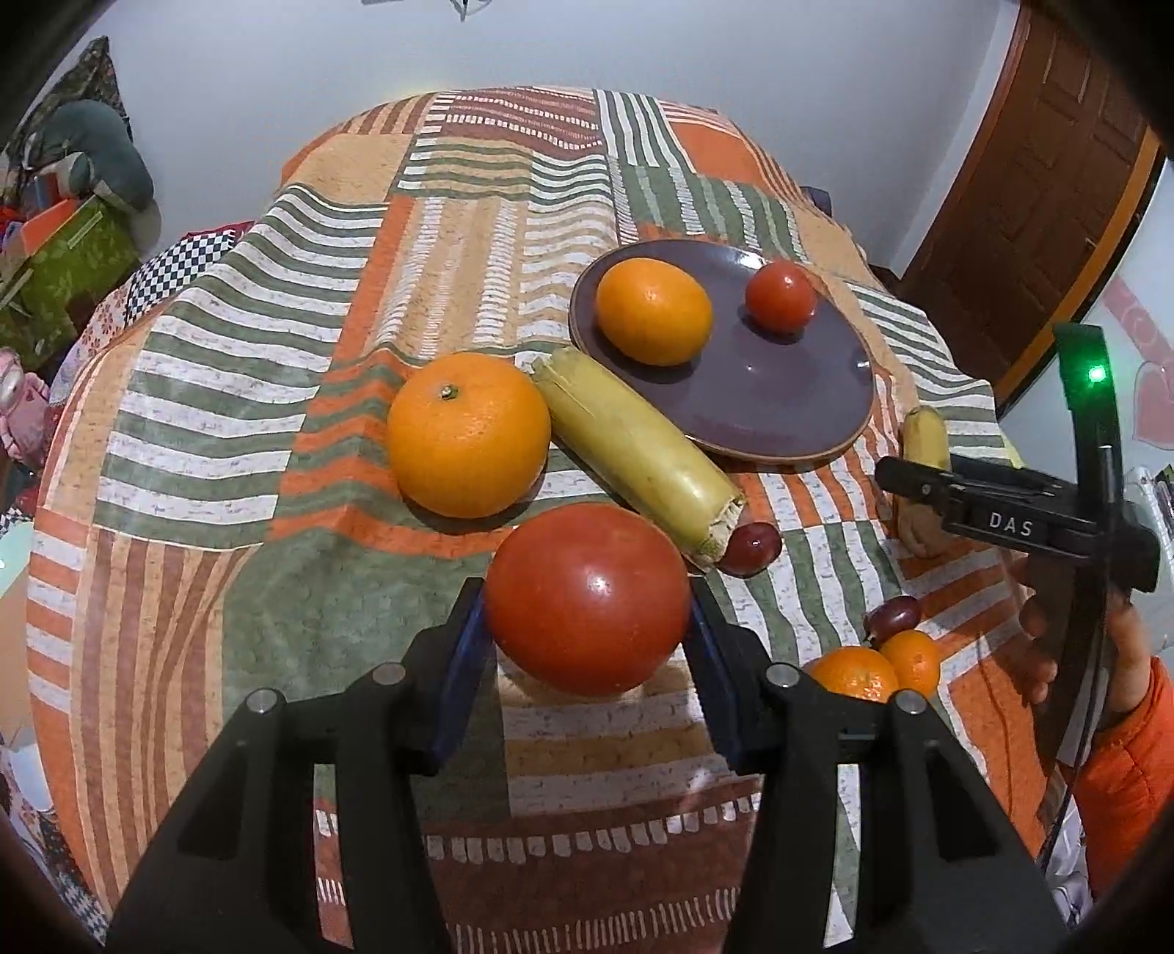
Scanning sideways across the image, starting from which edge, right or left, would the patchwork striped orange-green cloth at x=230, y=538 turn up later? Right
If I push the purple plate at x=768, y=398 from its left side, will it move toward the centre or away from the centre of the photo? Away from the centre
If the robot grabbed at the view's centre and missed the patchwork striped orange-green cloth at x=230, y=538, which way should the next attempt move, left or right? Left
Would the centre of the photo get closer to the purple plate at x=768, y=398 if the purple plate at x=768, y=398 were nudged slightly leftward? Yes
